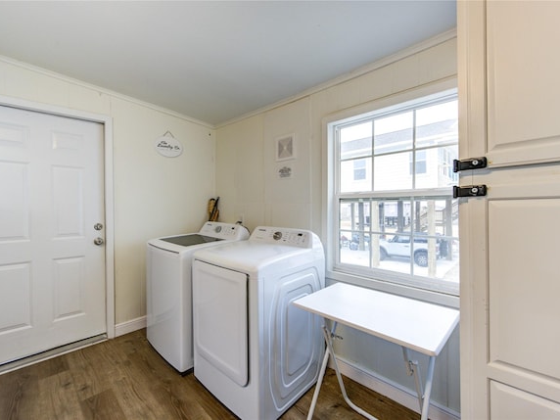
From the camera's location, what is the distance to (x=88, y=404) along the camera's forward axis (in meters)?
1.52

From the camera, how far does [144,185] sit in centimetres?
248

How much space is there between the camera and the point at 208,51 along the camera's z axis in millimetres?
1643

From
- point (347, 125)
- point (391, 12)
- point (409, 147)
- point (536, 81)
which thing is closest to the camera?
point (536, 81)

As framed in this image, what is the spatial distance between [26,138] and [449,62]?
119 inches

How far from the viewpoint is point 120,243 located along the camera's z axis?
7.63 ft

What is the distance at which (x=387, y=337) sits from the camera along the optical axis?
3.38 feet

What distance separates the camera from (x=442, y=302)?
1.49 metres

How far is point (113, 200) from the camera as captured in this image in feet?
7.42

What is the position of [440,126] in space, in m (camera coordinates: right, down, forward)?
(1.00, -0.52, 1.58)

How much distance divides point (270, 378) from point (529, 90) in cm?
168

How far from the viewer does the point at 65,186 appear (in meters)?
2.06

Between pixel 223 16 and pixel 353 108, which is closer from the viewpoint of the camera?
pixel 223 16

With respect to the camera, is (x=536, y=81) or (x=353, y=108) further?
(x=353, y=108)

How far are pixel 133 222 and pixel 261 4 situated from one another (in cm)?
214

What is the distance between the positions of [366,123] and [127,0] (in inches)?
64.8

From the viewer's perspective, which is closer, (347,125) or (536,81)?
(536,81)

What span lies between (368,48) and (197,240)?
1989 mm

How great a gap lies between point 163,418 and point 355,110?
2.38m

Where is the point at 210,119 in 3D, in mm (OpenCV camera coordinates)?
(-817, -1059, 2877)

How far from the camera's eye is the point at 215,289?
1.57 meters

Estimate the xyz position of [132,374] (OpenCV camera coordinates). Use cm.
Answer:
(-110, 123, 181)

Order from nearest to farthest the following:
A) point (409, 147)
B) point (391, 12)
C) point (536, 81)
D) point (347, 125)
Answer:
point (536, 81), point (391, 12), point (409, 147), point (347, 125)
